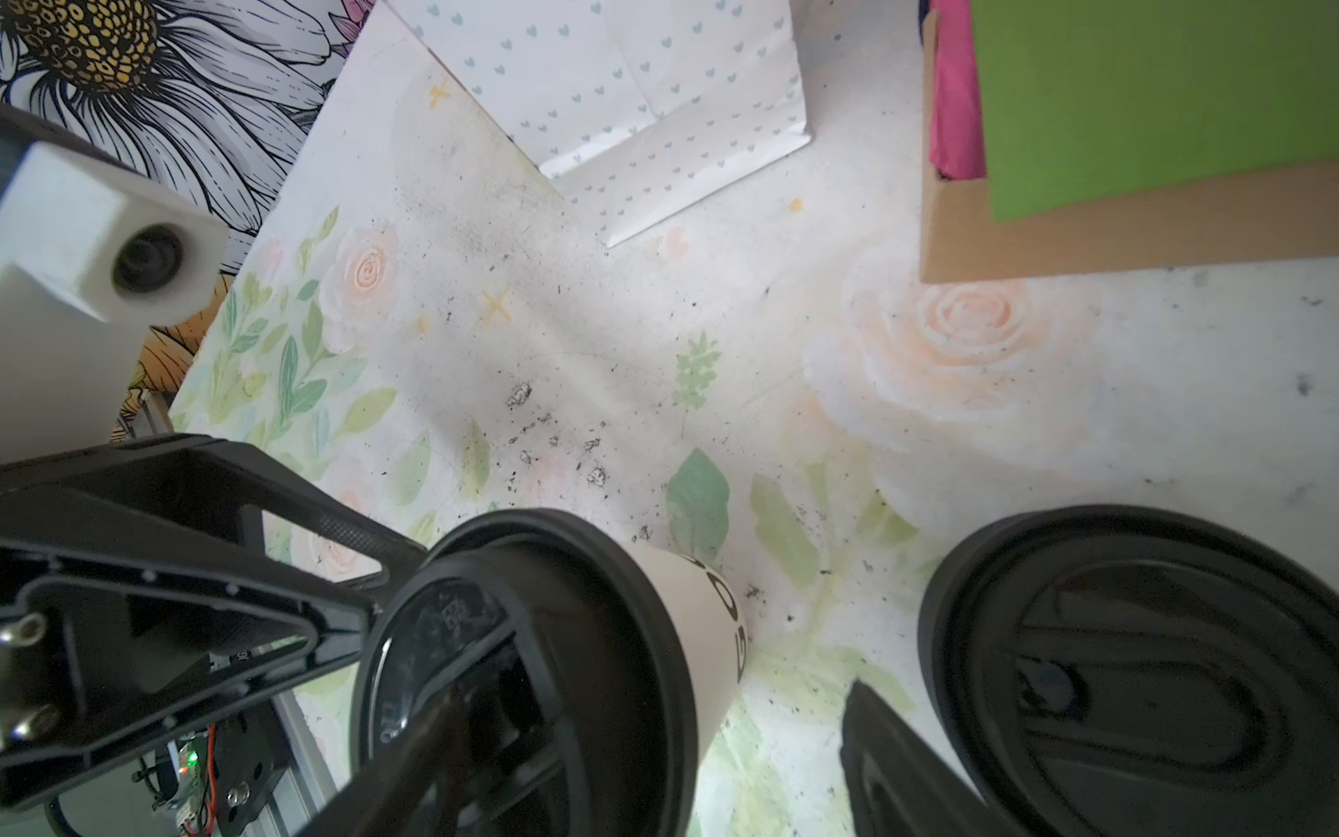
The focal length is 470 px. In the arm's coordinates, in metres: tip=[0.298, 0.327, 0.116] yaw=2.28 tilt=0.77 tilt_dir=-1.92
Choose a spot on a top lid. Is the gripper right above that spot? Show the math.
Top lid: pixel (1132, 649)
Where the gripper would land: (657, 707)
Gap right in the image ≈ 0.095 m
Gap up in the image ≈ 0.008 m
Image right, in the arm's axes = (cos(yaw), sin(yaw)) = (cos(2.28), sin(2.28)) = (-0.651, 0.759)
Image up, in the arm's axes = (-sin(yaw), cos(yaw)) = (-0.759, -0.651)
Move = gap right * image right + gap up * image up = 0.095 * (-0.651, 0.759) + 0.008 * (-0.759, -0.651) = (-0.068, 0.067) m
Target = tip + move = (0.298, 0.327) + (-0.068, 0.067) = (0.230, 0.394) m
Distance to move = sqrt((-0.068)^2 + 0.067^2) = 0.095 m
Lined up (within 0.02 m)? 0.095 >= 0.02, so no
